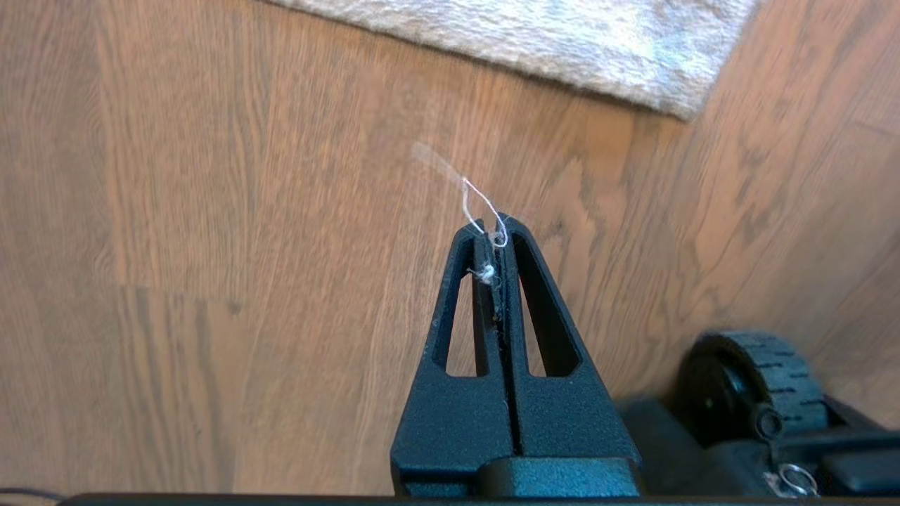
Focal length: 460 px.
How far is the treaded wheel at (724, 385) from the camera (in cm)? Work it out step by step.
Real span ≈ 13.9 cm
Edge pixels: (676, 392), (811, 375)
Span in pixels = √((811 - 676)² + (392 - 375)²) = 136 px
Distance from the camera = focal length · real span / span in pixels = 460 · 13.9 / 136 = 47.0 cm
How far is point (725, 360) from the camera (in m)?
0.463
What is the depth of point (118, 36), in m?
0.340
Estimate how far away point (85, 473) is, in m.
0.552
